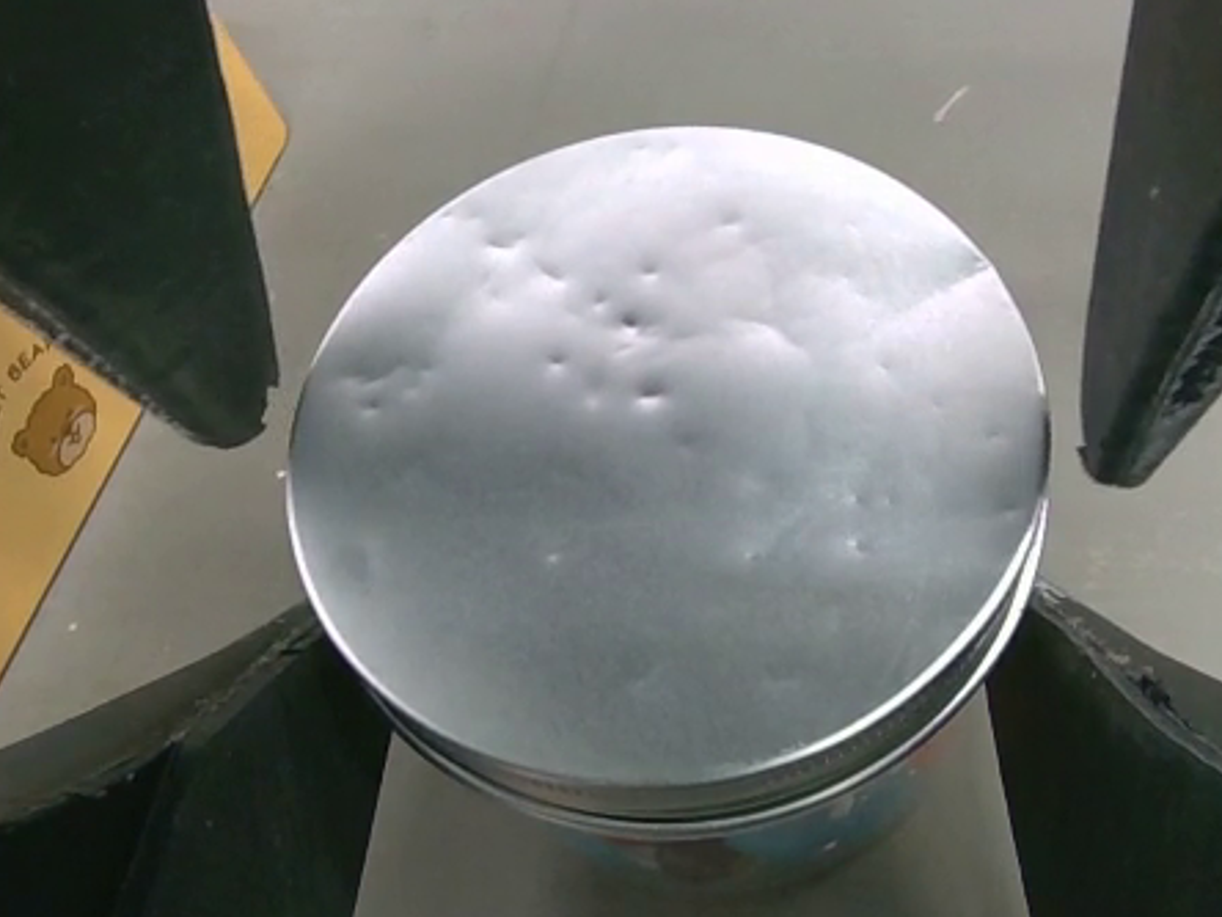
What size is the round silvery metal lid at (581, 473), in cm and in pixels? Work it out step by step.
True span ≈ 7.8 cm
Endpoints: (290, 473), (1044, 473)
Span in the image = 1044 − 290 = 754 px
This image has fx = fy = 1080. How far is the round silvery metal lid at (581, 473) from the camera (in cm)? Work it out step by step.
Depth = focal length × true span ÷ span in the image = 1080 × 7.8 ÷ 754 = 11.2 cm
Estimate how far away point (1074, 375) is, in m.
0.187
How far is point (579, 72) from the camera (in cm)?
24.5
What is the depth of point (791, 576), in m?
0.102
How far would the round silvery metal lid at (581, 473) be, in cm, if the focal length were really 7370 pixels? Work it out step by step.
Depth = focal length × true span ÷ span in the image = 7370 × 7.8 ÷ 754 = 76.2 cm
